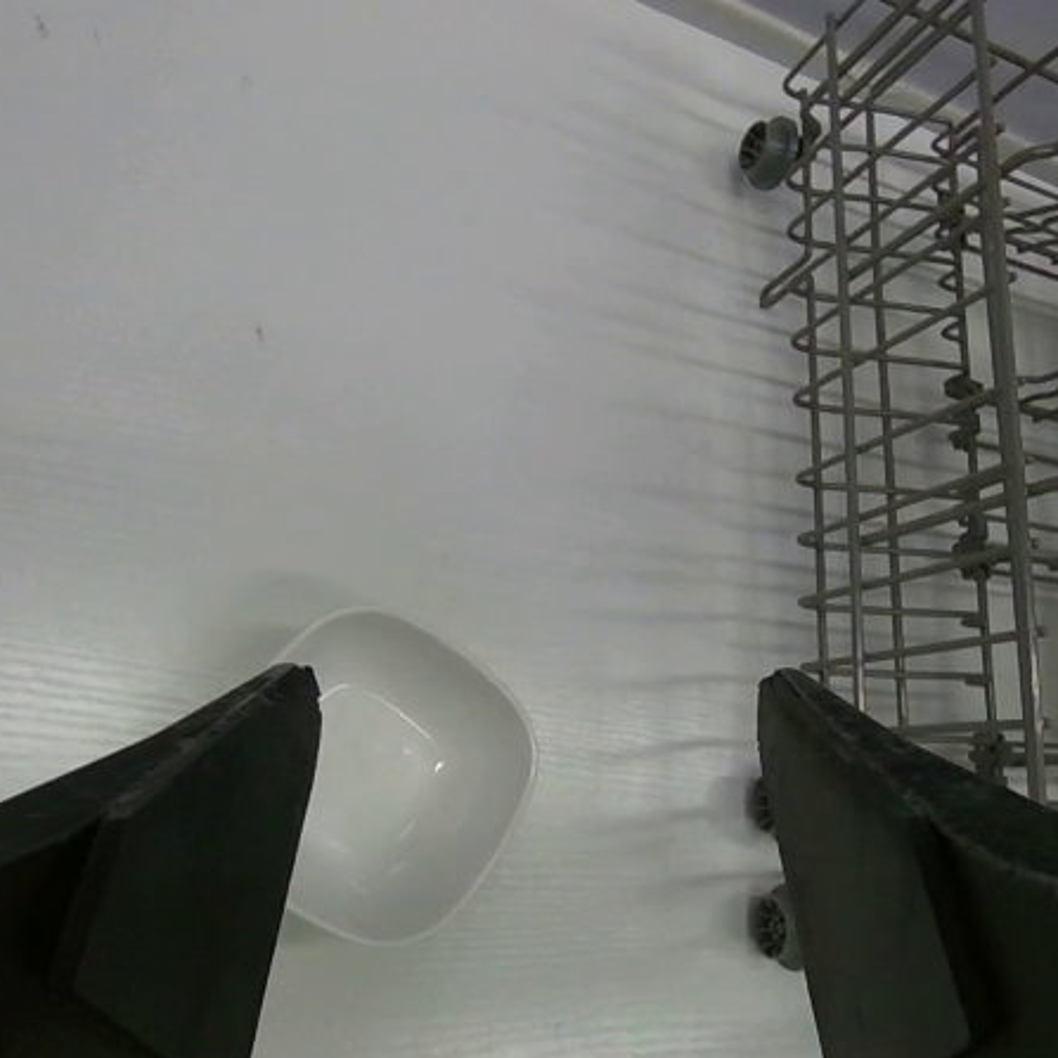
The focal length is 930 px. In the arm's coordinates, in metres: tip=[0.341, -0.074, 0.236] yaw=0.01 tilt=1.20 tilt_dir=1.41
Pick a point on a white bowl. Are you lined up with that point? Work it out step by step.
White bowl: pixel (424, 751)
Going straight down, the gripper lands at: (318, 772)
Error right in the picture ~ 0.039 m
Error up in the picture ~ 0.009 m
Picture right, in the arm's axes = (cos(yaw), sin(yaw)) = (cos(0.01), sin(0.01)) = (1.000, 0.010)
Picture up, in the arm's axes = (-sin(yaw), cos(yaw)) = (-0.010, 1.000)
Move = error right * picture right + error up * picture up = 0.039 * (1.000, 0.010) + 0.009 * (-0.010, 1.000) = (0.039, 0.009) m
New position = tip + move = (0.341, -0.074) + (0.039, 0.009) = (0.380, -0.065) m
Distance to move = sqrt(0.039**2 + 0.009**2) = 0.040 m
Lined up (within 0.02 m)? 0.040 >= 0.02, so no
